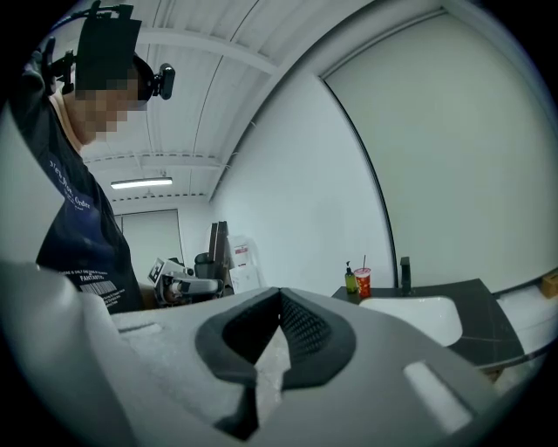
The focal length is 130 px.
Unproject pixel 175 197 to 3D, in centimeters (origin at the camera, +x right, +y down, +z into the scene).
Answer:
(-291.4, -72.0, 311.0)

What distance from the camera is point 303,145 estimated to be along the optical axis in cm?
96.8

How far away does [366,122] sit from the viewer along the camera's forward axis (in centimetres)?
69.0

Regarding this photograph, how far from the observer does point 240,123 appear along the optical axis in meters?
1.433

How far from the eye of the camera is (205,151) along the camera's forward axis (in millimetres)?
1918

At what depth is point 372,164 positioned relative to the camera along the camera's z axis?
0.721 meters

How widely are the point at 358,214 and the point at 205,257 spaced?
204.9cm

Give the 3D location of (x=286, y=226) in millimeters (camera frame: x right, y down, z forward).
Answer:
(65, 30, 1236)

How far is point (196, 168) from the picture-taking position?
2.014 metres

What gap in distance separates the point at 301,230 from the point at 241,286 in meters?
1.110

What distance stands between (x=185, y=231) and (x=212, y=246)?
1440 mm

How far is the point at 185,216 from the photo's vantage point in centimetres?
321.2

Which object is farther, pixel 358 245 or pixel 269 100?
pixel 269 100

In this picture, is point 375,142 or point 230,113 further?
point 230,113

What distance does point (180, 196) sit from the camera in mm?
3189

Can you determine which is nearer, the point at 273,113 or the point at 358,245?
the point at 358,245

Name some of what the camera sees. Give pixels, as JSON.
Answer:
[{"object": "basin", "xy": [419, 319]}]

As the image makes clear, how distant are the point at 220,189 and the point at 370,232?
116.17 inches
